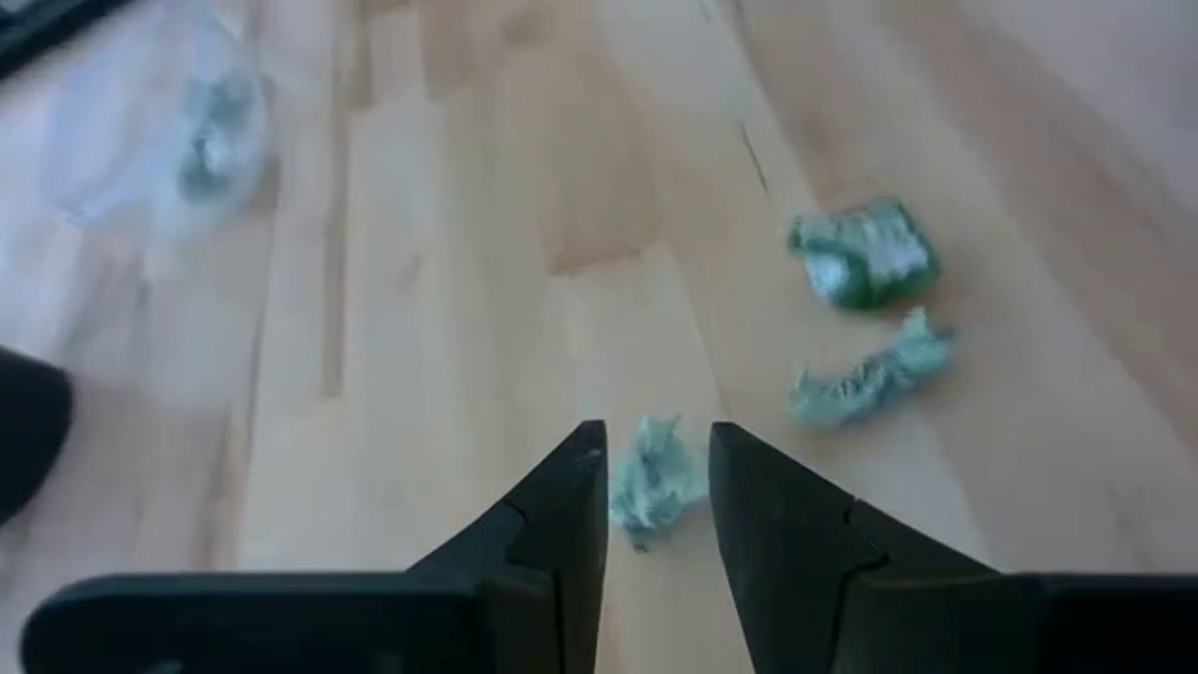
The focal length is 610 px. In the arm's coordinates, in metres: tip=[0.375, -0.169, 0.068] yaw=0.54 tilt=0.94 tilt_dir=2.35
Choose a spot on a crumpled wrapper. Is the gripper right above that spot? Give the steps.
Crumpled wrapper: at (654, 485)
Going straight down, the gripper lands at: (713, 528)
Error right in the picture ≈ -0.010 m
Error up in the picture ≈ 0.006 m
Picture right, in the arm's axes = (cos(yaw), sin(yaw)) = (cos(0.54), sin(0.54)) = (0.858, 0.514)
Picture up, in the arm's axes = (-sin(yaw), cos(yaw)) = (-0.514, 0.858)
Move = error right · picture right + error up · picture up = -0.010 · (0.858, 0.514) + 0.006 · (-0.514, 0.858) = (-0.012, 0.000) m
Goal = tip + move = (0.375, -0.169) + (-0.012, 0.000) = (0.363, -0.169) m
Length of the move = √((-0.012)² + 0.000²) = 0.012 m
Lined up (within 0.02 m)? 0.012 < 0.02, so yes
